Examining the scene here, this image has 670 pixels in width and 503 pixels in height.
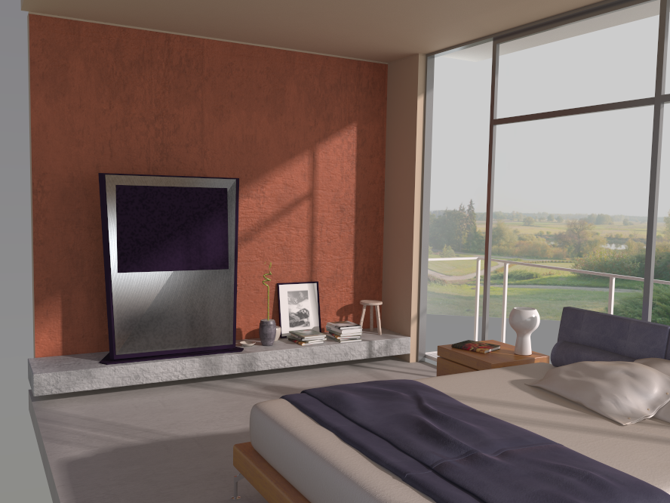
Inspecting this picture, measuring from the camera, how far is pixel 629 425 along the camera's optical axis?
11.0 feet

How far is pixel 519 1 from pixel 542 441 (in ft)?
10.8

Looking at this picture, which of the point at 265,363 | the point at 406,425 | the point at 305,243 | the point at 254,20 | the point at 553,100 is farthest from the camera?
the point at 553,100

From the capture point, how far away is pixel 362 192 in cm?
720

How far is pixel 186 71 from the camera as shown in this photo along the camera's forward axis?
6.23m

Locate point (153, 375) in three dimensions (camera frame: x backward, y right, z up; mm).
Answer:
(-5712, -1536, -1052)

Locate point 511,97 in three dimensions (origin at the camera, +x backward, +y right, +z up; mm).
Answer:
(-22735, 6048, 5273)

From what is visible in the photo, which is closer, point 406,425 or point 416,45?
point 406,425

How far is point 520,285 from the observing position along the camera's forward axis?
2313 centimetres

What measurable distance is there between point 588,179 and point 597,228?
1.69 m

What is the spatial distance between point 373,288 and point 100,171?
305 centimetres

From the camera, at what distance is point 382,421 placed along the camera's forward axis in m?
3.28

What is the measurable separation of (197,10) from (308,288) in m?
2.91

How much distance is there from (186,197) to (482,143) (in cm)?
1858

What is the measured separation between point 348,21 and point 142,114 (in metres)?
2.01

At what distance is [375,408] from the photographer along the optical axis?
11.4 ft

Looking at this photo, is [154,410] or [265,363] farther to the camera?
[265,363]

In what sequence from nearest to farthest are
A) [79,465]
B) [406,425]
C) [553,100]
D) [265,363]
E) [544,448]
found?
[544,448], [406,425], [79,465], [265,363], [553,100]

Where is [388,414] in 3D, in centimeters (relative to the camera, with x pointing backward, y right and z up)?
(-338, 27, -82)

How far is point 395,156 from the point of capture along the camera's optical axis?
712 centimetres

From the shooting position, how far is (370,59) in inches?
278

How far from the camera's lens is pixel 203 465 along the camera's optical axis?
4208 millimetres

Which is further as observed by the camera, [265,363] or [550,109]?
[550,109]
